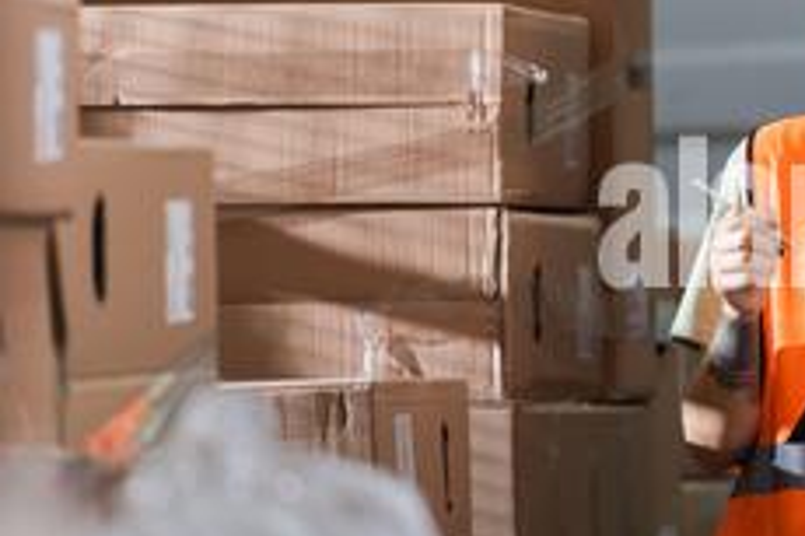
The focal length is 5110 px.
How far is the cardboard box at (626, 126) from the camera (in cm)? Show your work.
Endpoints: (649, 59), (593, 179)
Physical size ~ 18.4 cm
Size in the image = sqrt((649 - 593)**2 + (179 - 59)**2) = 132 px
Depth = focal length * physical size / size in the image = 5110 * 18.4 / 132 = 712.3 cm
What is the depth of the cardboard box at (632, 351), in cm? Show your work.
Endpoints: (632, 289), (632, 401)
Physical size ~ 15.9 cm
Size in the image = 401 - 289 = 112 px
Depth = focal length * physical size / size in the image = 5110 * 15.9 / 112 = 725.4 cm
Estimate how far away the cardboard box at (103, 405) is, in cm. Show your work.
Endpoints: (68, 446), (149, 374)
Physical size ~ 9.6 cm
Size in the image = sqrt((149 - 68)**2 + (446 - 374)**2) = 108 px
Depth = focal length * physical size / size in the image = 5110 * 9.6 / 108 = 454.2 cm
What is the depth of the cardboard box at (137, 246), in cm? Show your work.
Endpoints: (135, 142), (135, 376)
Physical size ~ 21.5 cm
Size in the image = 376 - 142 = 234 px
Depth = focal length * physical size / size in the image = 5110 * 21.5 / 234 = 469.5 cm
